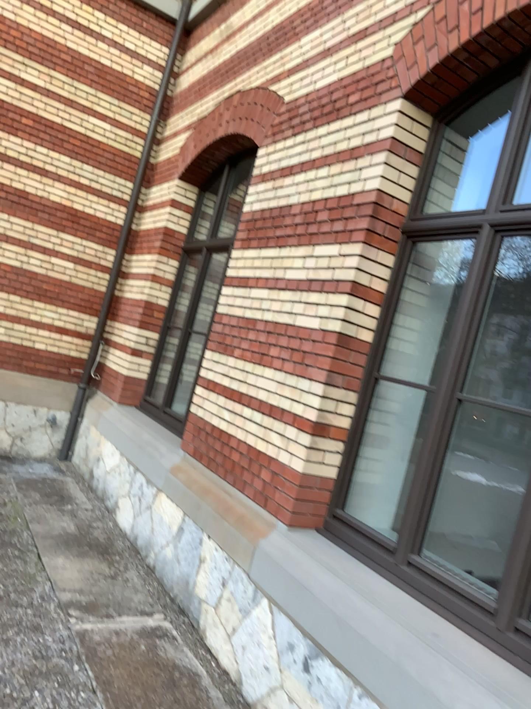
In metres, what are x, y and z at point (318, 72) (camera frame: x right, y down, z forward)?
(0.36, -1.85, 3.97)

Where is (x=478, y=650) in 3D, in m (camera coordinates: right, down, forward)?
(0.78, 1.11, 2.15)

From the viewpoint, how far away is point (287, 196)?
153 inches

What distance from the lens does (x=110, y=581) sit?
381 centimetres

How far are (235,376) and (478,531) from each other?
250 centimetres

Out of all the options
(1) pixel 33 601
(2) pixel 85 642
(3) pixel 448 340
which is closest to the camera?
(3) pixel 448 340

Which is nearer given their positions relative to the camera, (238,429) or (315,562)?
(315,562)

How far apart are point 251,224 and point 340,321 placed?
1.37m

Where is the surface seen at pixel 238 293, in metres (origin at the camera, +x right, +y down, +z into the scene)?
(-0.19, -0.37, 4.14)

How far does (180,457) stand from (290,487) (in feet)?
4.92

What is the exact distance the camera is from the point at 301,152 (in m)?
3.88

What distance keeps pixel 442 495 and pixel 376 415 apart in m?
1.99

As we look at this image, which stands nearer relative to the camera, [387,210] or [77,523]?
[387,210]

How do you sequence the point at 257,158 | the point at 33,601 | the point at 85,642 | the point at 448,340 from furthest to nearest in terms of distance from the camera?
1. the point at 257,158
2. the point at 33,601
3. the point at 85,642
4. the point at 448,340

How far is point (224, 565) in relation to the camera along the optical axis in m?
3.37

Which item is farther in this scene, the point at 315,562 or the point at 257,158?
the point at 257,158

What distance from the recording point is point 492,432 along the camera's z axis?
4.76 meters

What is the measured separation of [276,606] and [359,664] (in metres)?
0.64

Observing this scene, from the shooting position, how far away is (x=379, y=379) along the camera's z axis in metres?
3.31

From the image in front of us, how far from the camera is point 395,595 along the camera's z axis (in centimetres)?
251

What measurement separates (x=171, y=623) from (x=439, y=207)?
114 inches

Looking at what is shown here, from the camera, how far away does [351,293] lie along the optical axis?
316 centimetres

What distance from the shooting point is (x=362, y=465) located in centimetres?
335
